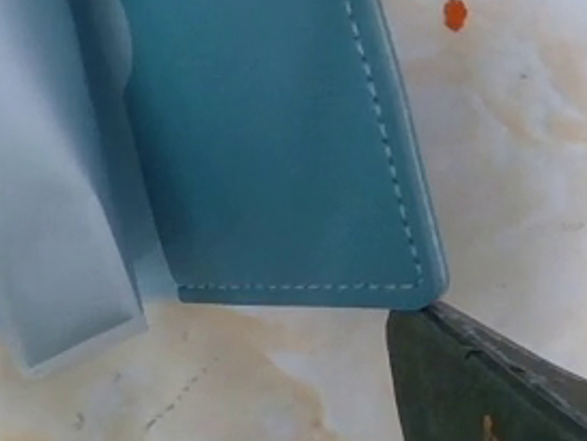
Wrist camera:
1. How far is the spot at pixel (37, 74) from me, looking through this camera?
Maybe 0.143 m.
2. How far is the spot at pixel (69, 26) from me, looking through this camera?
Maybe 0.157 m.
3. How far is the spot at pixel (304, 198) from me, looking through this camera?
Maybe 0.143 m.
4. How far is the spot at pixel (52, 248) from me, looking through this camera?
Maybe 0.144 m.
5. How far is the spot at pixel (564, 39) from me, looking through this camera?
Maybe 0.197 m.
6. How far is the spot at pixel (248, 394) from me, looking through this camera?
Maybe 0.190 m.
